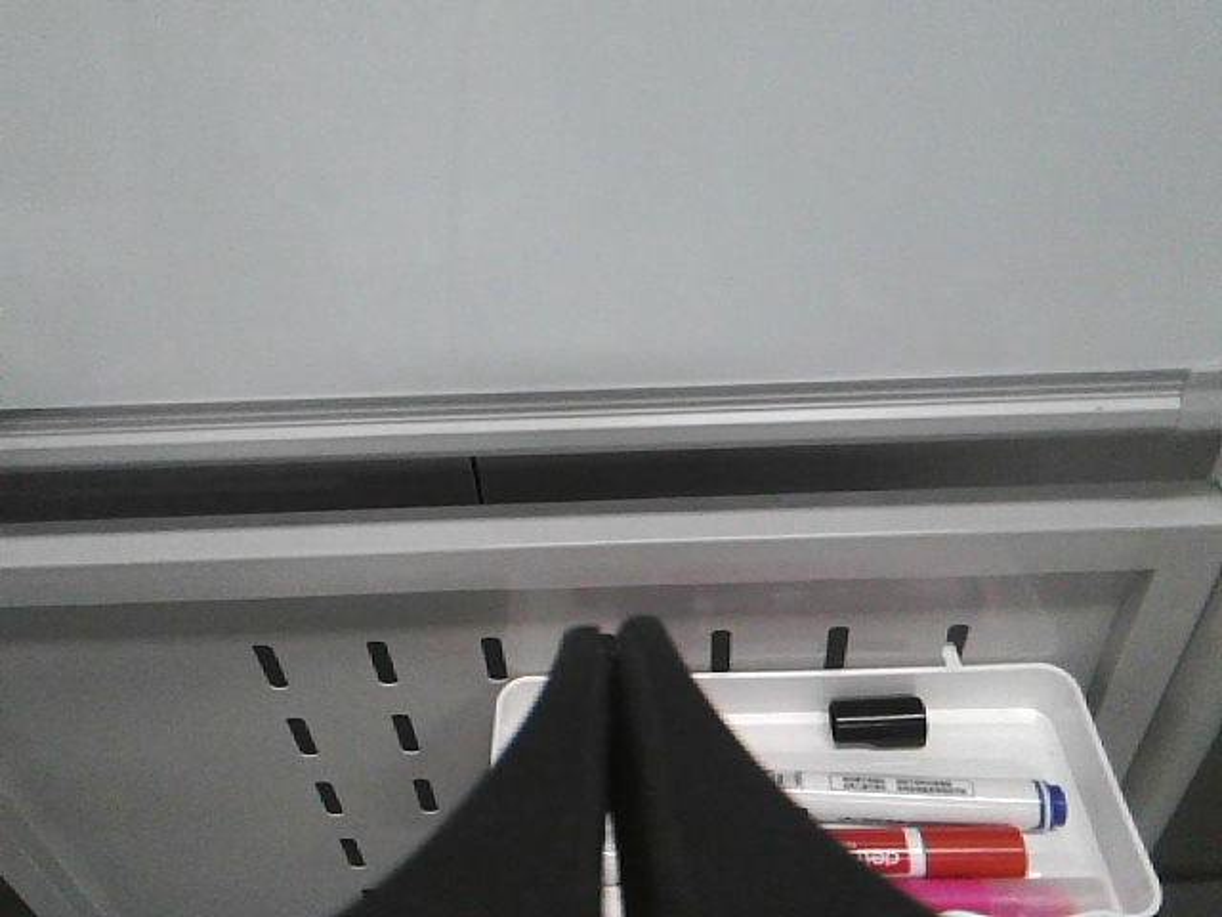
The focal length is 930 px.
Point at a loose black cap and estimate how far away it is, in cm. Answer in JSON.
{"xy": [877, 719], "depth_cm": 32.8}
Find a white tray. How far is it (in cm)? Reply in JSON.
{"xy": [1072, 711], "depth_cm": 31.5}
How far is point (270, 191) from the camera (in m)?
0.219
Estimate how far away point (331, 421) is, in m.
0.259
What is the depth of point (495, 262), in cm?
23.0
